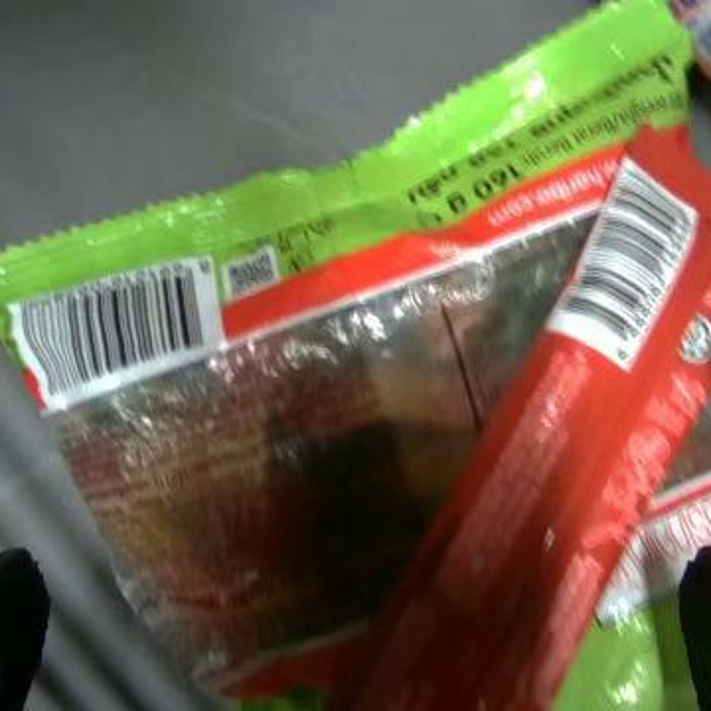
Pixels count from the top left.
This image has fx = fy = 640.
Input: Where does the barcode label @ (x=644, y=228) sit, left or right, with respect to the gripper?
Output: Looks like right.
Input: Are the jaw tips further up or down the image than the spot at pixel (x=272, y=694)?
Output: The jaw tips are further up in the image.
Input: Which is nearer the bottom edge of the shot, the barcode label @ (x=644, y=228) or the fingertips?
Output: The fingertips are closer to the bottom edge than the barcode label @ (x=644, y=228).
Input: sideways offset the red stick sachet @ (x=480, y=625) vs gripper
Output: For the red stick sachet @ (x=480, y=625): 1.8 cm right.
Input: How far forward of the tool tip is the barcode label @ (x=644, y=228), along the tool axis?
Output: About 3.2 cm.
